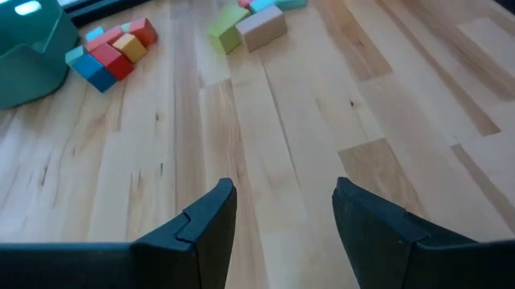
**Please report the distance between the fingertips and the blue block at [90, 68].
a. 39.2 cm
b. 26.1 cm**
a. 39.2 cm

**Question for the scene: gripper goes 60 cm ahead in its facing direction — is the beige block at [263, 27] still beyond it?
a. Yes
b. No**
b. No

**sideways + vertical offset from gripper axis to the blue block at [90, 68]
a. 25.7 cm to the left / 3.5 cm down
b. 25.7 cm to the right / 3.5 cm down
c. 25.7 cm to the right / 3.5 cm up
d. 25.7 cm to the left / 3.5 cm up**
d. 25.7 cm to the left / 3.5 cm up

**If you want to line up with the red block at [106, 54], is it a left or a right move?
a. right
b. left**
b. left

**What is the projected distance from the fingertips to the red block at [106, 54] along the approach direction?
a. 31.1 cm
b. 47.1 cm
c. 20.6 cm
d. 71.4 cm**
a. 31.1 cm

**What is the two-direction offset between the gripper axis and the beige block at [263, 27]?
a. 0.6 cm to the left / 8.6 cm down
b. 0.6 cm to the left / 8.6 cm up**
b. 0.6 cm to the left / 8.6 cm up

